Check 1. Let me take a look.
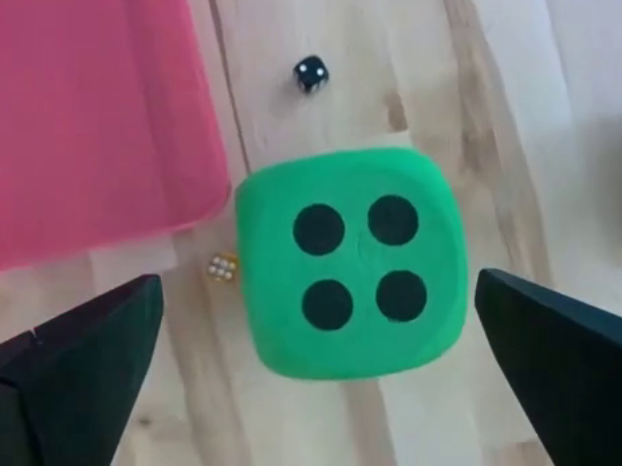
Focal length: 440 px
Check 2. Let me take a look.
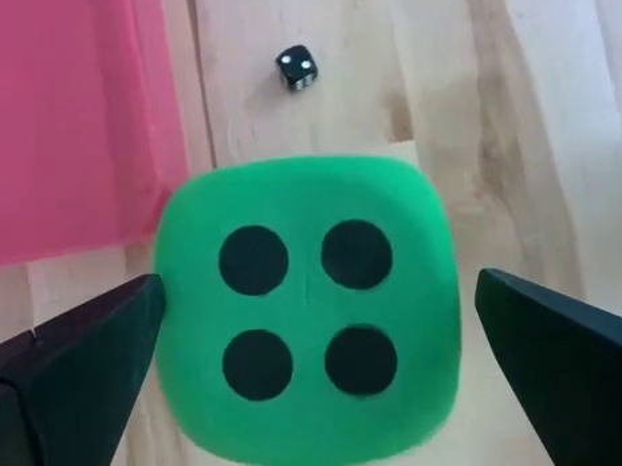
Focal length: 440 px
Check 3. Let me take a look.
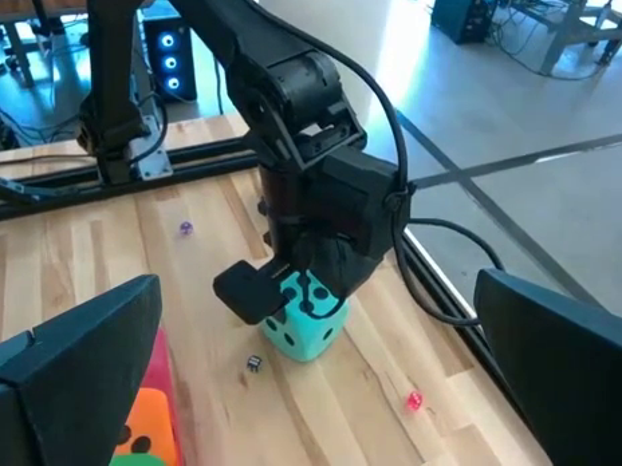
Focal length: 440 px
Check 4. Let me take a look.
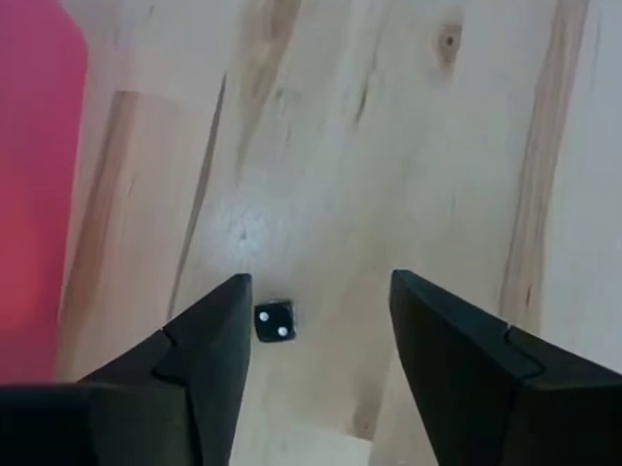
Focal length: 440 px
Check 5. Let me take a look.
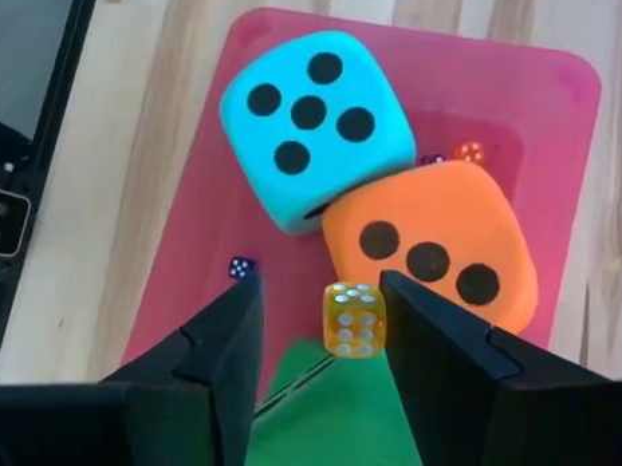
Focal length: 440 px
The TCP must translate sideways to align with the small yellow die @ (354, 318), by four millimetres to the right.
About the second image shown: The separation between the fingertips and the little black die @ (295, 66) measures one hundred eight millimetres.
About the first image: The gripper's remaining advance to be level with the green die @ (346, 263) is thirty-seven millimetres.
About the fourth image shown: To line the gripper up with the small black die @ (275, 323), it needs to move fifteen millimetres to the left.
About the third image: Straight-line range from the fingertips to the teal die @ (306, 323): three hundred fifty-nine millimetres.
